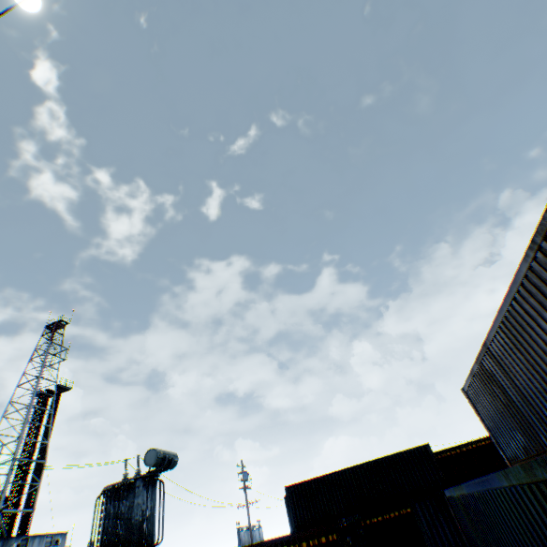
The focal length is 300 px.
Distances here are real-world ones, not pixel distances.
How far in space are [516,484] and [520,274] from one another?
4.08 m

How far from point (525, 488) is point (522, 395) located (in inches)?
233

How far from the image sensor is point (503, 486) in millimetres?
4437

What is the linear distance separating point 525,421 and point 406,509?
17.7 metres

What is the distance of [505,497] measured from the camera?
15.4 feet

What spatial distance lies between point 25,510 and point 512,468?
1887 inches

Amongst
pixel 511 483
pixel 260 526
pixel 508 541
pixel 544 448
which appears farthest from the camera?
pixel 260 526

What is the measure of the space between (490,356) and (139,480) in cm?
1582

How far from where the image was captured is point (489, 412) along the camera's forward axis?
1115 cm

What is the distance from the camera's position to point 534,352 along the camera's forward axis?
6967 mm

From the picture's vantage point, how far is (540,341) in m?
6.55

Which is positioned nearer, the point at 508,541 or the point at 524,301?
the point at 508,541

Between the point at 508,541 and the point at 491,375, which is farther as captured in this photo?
the point at 491,375

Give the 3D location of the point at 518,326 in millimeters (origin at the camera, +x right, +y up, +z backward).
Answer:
(5686, -1220, -7124)

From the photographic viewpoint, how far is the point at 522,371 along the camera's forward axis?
782 cm

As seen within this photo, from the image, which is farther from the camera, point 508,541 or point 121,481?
point 121,481

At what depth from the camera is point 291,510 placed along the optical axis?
24.3 m

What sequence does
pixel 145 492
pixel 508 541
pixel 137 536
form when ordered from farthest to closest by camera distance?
pixel 145 492
pixel 137 536
pixel 508 541

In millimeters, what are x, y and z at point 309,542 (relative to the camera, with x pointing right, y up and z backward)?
(1546, -11775, -13374)

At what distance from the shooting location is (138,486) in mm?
14246

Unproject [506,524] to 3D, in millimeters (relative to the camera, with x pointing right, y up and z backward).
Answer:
(3872, -4189, -5160)

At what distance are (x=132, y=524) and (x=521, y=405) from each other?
1592cm

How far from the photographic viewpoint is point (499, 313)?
7.64 m
